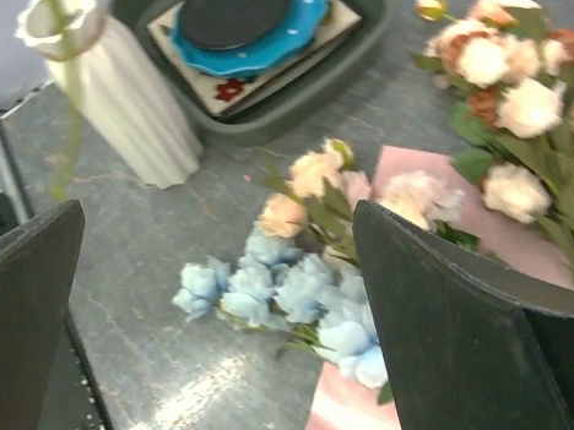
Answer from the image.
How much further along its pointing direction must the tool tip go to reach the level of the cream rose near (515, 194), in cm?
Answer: Estimated 12.6 cm.
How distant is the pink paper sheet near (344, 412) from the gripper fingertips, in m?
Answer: About 0.320 m straight-line.
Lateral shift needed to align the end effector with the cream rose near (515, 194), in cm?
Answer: Best guess: 22.6 cm to the right.
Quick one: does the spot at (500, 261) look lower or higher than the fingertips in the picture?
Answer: In the picture, the spot at (500, 261) appears lower than the fingertips.
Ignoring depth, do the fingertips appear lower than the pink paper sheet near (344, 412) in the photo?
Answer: No.
